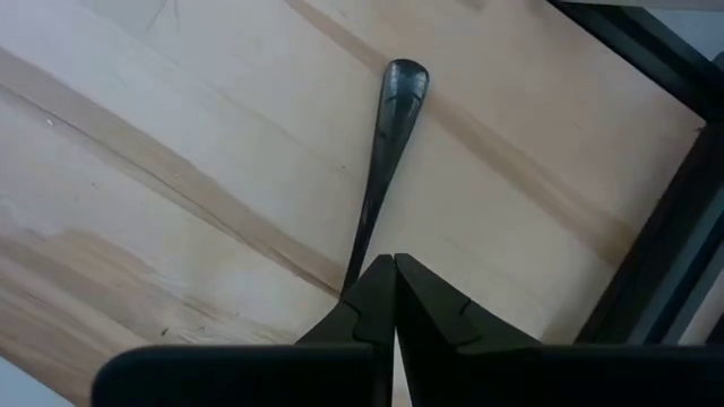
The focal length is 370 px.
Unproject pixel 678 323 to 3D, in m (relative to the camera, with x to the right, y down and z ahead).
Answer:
(0.126, 0.047, 0.145)

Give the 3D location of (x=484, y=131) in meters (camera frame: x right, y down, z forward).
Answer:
(0.048, -0.030, 0.146)

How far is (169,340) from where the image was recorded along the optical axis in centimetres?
13.5

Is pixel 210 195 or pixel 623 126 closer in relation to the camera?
pixel 210 195

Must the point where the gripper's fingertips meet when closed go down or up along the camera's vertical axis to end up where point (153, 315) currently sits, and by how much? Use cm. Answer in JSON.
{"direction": "down", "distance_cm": 2.1}

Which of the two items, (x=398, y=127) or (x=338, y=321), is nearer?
(x=338, y=321)

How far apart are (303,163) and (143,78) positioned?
2.49 inches

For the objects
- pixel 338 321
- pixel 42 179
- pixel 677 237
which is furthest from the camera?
pixel 677 237

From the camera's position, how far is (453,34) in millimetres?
142

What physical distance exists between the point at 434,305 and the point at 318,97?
0.09 meters

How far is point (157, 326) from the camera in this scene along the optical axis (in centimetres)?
13.4

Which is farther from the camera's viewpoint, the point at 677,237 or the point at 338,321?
the point at 677,237

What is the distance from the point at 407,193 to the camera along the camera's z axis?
0.471 ft

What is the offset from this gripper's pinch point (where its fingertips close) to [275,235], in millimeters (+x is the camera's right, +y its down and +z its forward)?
(-43, -8, 28)

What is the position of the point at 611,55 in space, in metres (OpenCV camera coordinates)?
(0.104, -0.063, 0.152)

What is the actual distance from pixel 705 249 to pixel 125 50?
0.766 ft

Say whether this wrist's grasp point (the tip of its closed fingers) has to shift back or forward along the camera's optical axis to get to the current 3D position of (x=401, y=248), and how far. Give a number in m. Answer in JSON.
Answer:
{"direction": "forward", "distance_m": 0.035}

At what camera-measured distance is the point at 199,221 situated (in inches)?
5.26

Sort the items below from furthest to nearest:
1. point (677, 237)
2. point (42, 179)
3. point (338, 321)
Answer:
point (677, 237), point (42, 179), point (338, 321)

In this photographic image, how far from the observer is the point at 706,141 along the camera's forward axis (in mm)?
155

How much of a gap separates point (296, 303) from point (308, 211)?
35 millimetres

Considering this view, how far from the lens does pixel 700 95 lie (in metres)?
0.15

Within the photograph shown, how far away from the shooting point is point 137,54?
127mm

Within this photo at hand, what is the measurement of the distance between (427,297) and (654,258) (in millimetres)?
130

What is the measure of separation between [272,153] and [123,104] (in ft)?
0.18

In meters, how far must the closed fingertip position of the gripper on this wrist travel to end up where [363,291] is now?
0.03

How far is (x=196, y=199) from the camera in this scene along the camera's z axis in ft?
0.44
